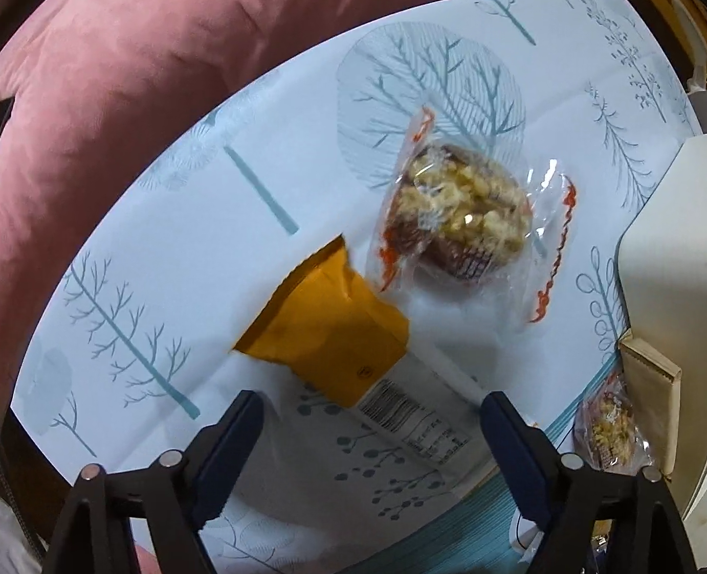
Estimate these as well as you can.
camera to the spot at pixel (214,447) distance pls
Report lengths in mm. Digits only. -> 74
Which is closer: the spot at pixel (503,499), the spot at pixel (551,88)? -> spot at pixel (551,88)
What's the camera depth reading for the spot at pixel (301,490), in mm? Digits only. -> 120
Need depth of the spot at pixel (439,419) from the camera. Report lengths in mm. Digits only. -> 103
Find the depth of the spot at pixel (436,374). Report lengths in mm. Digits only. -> 102
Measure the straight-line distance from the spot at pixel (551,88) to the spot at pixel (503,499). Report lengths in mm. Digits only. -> 232
